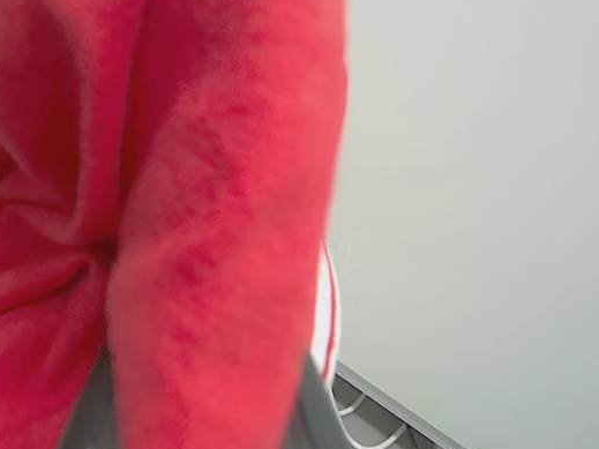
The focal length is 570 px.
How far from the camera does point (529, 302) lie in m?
0.64

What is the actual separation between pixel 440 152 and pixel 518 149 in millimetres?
76

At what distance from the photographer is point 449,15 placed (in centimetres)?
57.8

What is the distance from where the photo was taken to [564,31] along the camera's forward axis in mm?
539

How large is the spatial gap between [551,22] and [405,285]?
32.0cm

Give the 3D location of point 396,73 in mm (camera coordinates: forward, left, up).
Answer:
(623, -102, 163)

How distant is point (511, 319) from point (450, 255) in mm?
91

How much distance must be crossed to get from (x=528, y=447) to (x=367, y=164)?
0.37 metres

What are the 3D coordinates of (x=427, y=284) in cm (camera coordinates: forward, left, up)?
(68.9, -14.4, -6.9)

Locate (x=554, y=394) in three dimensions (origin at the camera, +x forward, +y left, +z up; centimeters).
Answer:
(66.1, -27.0, -18.2)

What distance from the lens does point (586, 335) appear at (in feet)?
2.04

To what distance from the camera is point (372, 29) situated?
2.028 feet

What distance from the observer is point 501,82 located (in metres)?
0.58

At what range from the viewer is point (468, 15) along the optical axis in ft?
1.87

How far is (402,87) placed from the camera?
0.62 m

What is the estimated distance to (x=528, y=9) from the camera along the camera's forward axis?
54.6 centimetres
